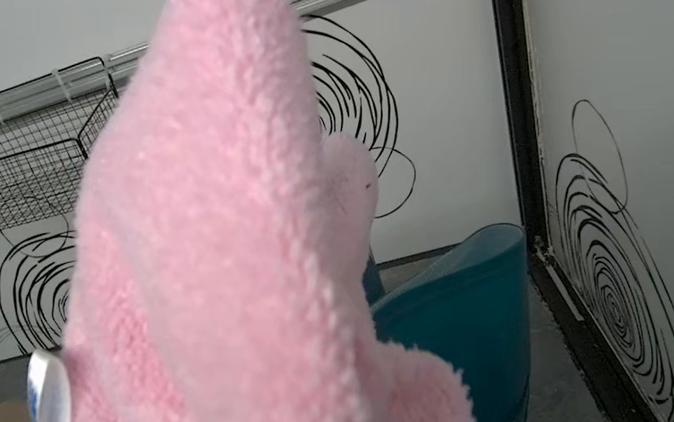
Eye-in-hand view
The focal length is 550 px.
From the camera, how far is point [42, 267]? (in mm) 920 mm
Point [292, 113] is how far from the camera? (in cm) 7.6 cm
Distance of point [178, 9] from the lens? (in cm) 7.9 cm
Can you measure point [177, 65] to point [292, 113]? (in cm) 1.9 cm
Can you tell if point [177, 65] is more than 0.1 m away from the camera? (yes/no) no
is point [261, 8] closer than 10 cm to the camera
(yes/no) yes
